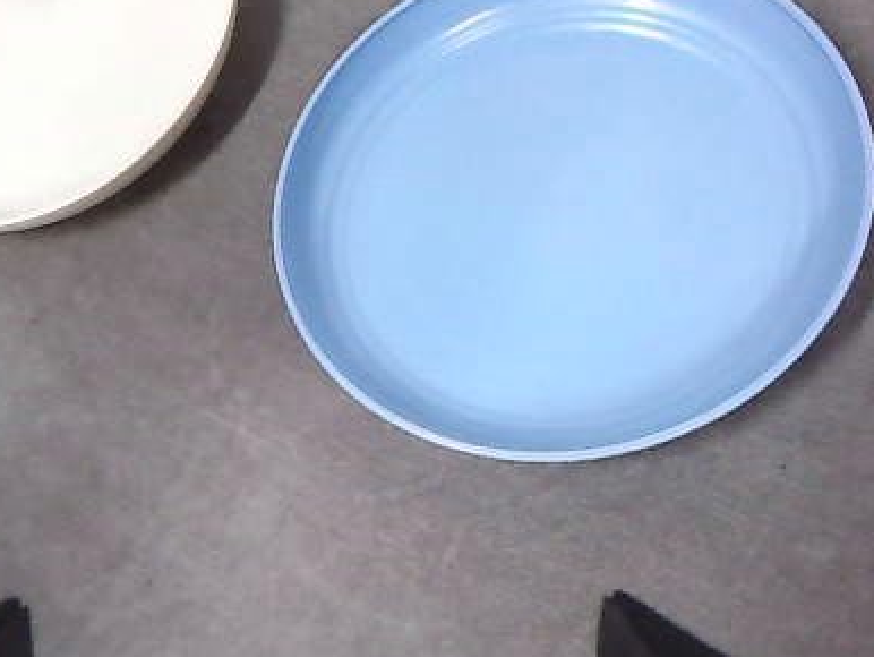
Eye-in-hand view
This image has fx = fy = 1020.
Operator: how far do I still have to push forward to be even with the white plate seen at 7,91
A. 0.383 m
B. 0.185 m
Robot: A
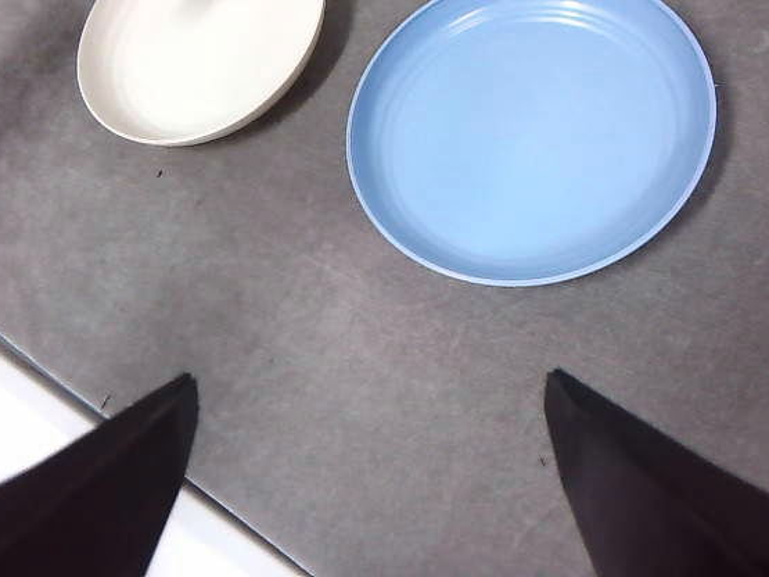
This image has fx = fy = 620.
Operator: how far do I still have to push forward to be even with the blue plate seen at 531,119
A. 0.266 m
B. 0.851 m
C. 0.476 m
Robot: A
